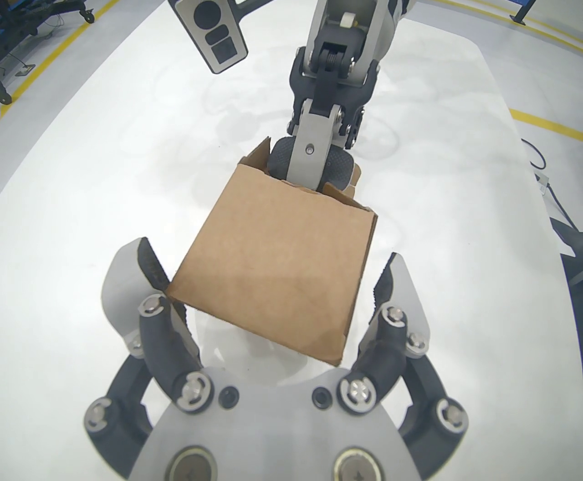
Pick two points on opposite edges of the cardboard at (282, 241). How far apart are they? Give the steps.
Real span ~ 8.2 cm
Edges: (210, 212), (362, 274)
Apparent span = sqrt((362 - 210)**2 + (274 - 212)**2) = 164 px
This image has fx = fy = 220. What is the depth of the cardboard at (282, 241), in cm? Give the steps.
Distance = focal length * real span / apparent span = 220 * 8.2 / 164 = 11.0 cm
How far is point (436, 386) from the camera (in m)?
0.071
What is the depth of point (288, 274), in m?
0.103
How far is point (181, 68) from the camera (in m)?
0.280
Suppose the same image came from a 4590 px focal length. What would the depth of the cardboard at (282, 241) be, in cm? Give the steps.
Distance = focal length * real span / apparent span = 4590 * 8.2 / 164 = 229.5 cm
